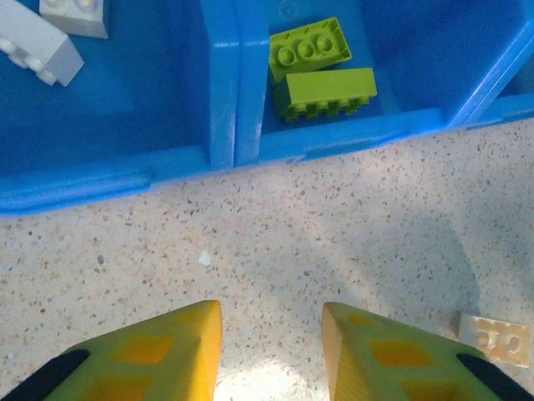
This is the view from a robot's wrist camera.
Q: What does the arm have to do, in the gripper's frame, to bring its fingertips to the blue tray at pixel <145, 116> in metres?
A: left by 0.082 m / up by 0.026 m / forward by 0.141 m
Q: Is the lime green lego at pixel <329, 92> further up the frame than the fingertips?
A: yes
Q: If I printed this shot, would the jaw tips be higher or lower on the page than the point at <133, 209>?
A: lower
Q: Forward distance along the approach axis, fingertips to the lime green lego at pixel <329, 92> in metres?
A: 0.151 m
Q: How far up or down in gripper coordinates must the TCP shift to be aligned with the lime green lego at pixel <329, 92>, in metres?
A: up by 0.040 m
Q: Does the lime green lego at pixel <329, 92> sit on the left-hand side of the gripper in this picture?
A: no
